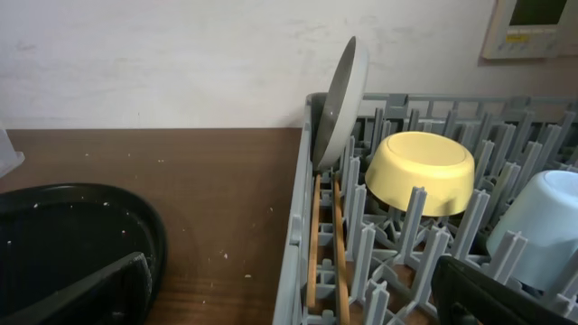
Should the end effector go left or right so it's aligned with the chopsticks at 340,246?
Right!
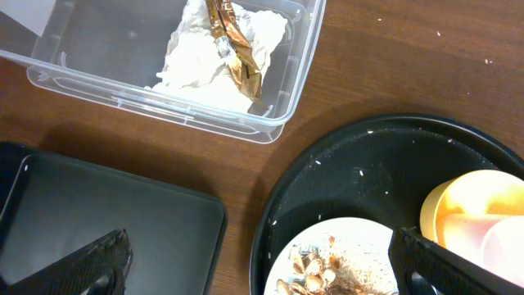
Should the end effector go left or right so it's aligned with the shallow black bin at 106,214?
Left!
